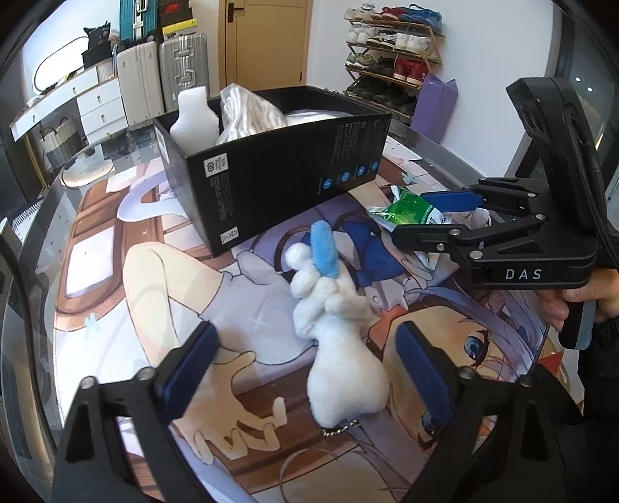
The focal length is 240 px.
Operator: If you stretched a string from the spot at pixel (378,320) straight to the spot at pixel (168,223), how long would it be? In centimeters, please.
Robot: 17.3 cm
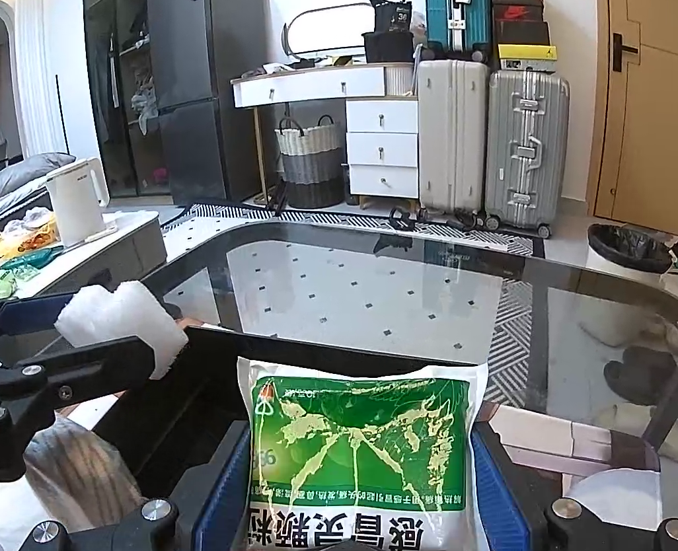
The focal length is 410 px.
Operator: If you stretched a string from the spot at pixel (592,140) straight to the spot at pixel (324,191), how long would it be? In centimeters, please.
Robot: 147.8 cm
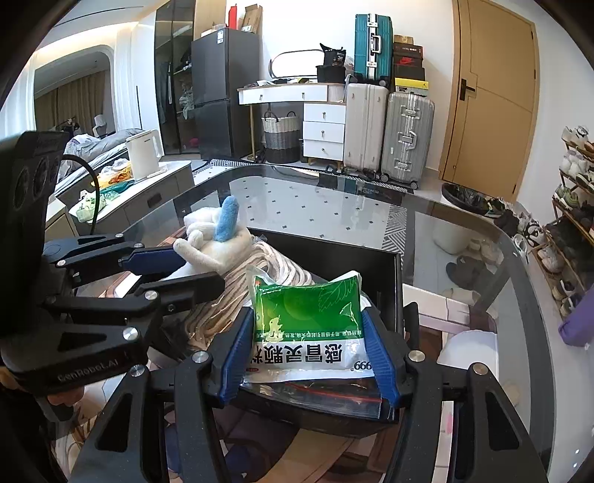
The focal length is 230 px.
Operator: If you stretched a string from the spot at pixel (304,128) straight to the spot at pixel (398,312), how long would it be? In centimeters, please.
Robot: 188.4 cm
